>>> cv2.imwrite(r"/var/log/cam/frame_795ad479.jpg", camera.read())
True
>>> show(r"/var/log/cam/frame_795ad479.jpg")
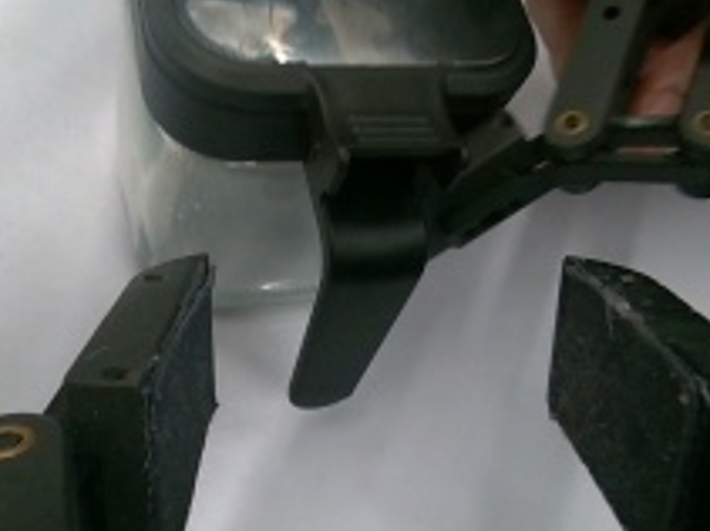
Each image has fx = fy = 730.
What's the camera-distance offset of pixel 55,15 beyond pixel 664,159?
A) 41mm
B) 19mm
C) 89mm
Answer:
C
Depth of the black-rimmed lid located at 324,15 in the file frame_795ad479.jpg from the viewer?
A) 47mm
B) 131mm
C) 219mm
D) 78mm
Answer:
B
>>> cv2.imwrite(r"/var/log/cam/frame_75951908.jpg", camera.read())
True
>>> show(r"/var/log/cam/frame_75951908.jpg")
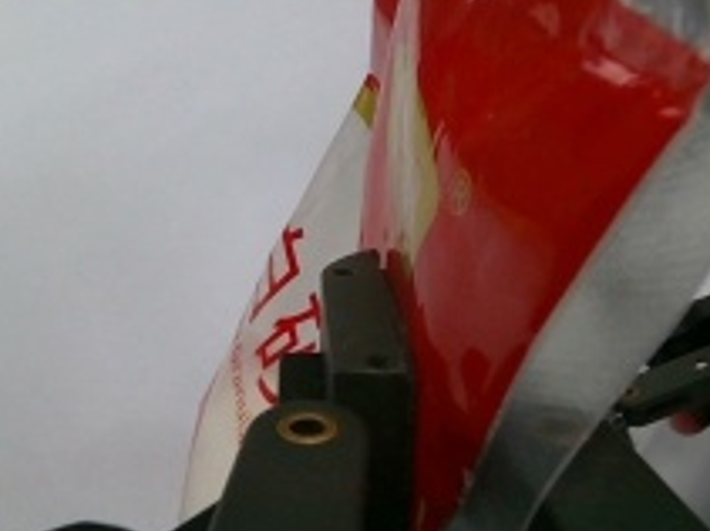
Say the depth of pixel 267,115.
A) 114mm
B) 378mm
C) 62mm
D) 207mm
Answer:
B
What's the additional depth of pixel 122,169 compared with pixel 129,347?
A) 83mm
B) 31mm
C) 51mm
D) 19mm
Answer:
C
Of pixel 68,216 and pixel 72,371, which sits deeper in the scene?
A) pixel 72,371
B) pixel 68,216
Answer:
B
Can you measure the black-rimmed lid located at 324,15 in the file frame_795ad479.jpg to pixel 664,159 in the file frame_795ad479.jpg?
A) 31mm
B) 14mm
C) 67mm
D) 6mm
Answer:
C
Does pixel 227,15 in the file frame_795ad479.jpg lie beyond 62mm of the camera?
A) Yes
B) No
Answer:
A
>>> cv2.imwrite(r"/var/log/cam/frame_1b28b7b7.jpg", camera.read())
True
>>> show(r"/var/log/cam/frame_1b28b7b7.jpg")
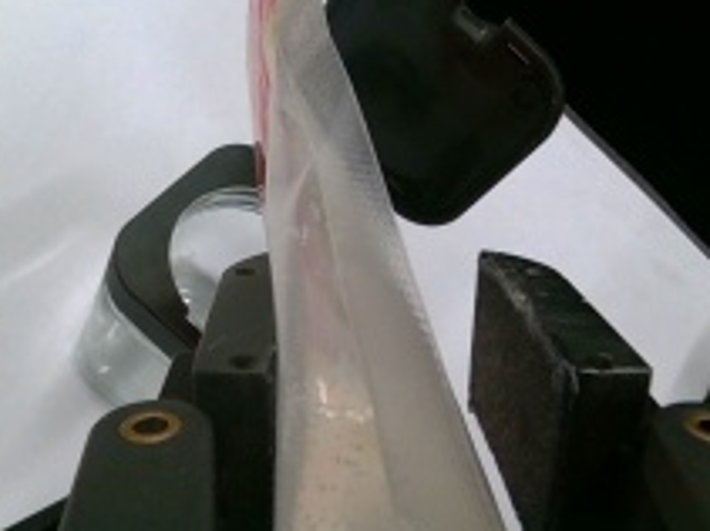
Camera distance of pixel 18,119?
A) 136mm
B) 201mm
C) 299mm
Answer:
C
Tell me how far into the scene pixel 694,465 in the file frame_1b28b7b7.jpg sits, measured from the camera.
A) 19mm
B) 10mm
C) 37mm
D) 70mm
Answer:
D
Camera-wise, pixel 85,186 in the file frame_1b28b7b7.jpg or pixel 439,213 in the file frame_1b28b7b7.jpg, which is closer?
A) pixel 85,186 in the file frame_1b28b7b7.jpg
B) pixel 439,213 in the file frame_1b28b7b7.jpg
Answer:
B
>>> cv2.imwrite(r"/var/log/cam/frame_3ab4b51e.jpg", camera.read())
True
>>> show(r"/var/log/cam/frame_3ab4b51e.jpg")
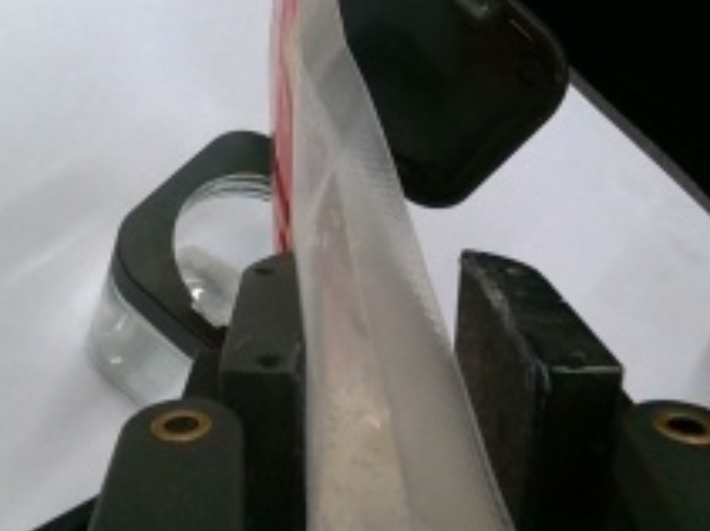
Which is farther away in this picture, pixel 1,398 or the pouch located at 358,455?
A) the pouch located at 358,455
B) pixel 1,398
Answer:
B
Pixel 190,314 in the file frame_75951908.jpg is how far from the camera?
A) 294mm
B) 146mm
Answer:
A
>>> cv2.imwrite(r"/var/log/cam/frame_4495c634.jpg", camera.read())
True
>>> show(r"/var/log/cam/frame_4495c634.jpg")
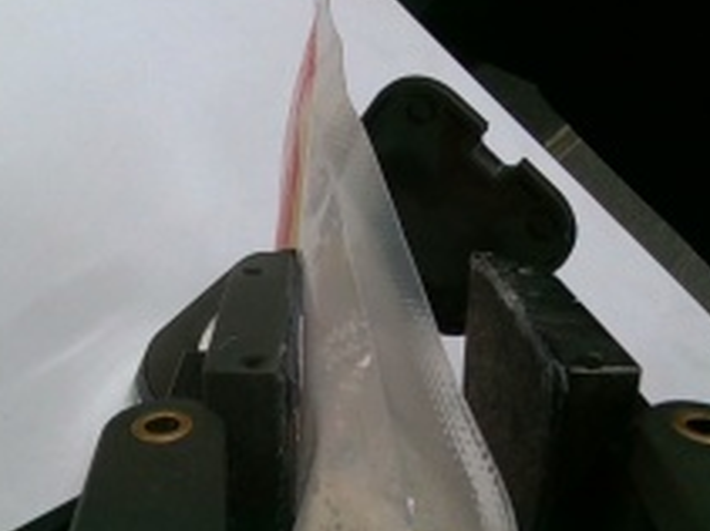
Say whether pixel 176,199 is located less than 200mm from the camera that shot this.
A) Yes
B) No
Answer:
B
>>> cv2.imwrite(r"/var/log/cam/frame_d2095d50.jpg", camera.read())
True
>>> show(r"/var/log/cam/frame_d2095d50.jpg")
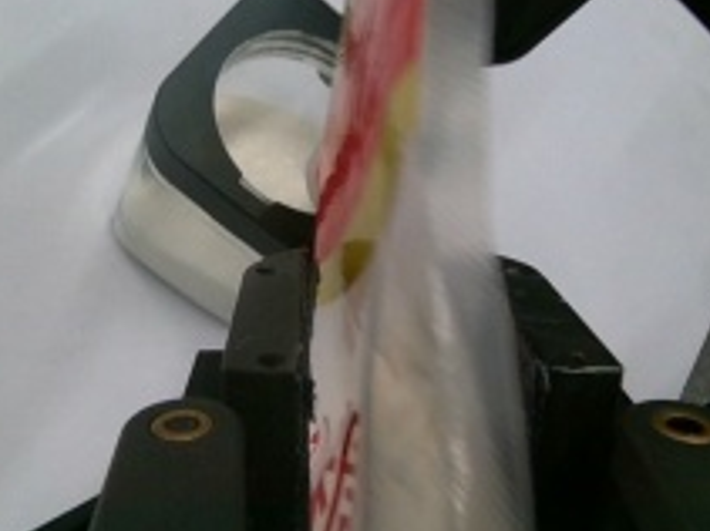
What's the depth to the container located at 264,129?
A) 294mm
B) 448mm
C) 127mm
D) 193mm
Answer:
A
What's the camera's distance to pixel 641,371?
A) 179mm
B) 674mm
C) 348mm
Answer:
C
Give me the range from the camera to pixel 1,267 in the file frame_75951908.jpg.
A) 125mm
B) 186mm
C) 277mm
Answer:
C
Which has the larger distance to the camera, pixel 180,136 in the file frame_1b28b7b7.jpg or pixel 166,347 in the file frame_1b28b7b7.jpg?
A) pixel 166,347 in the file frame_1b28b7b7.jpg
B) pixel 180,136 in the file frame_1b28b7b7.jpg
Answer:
B
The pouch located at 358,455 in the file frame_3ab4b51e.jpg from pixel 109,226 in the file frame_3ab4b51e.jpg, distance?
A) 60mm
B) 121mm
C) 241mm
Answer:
C
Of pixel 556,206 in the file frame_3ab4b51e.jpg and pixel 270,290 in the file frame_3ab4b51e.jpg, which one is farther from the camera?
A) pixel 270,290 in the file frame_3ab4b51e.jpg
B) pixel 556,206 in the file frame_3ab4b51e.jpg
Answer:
B
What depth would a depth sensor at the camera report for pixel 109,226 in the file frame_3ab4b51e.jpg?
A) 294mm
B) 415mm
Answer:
A
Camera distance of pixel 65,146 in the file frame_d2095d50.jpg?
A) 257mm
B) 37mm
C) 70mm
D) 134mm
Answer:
A
